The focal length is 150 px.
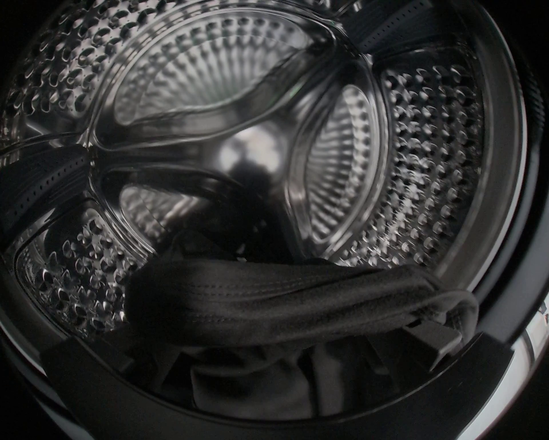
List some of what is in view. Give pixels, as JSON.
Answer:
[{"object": "black garment", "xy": [285, 298]}, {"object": "perforated steel drum", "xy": [412, 143]}]

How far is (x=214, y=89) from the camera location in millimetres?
124

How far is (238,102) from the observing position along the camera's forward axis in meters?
0.136
